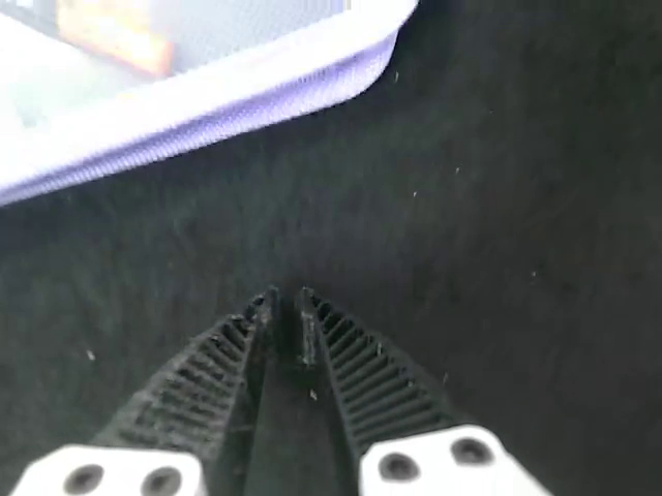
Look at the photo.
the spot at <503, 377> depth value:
130 mm
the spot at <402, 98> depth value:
129 mm
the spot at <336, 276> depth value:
128 mm
